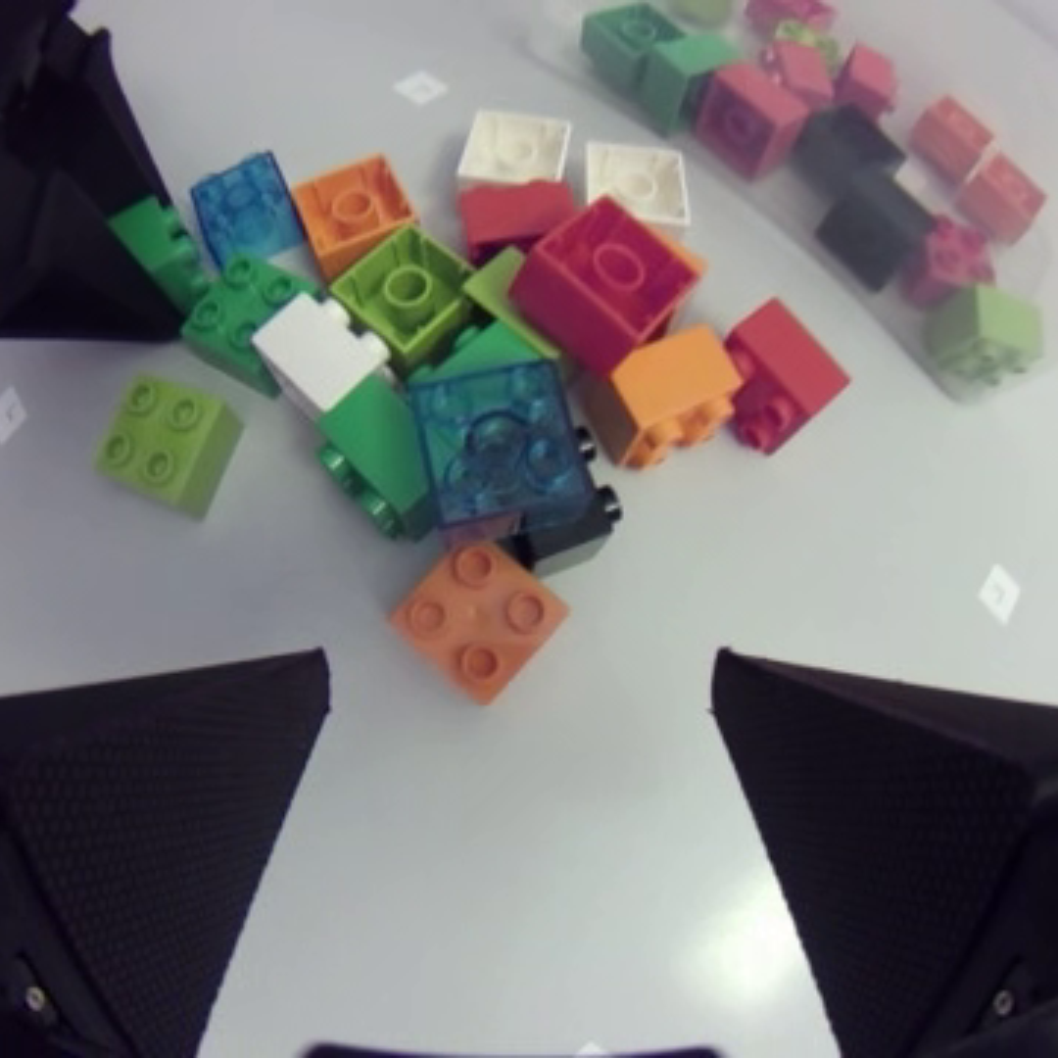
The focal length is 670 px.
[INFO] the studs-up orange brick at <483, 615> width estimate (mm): 32
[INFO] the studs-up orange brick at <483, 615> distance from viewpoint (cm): 15
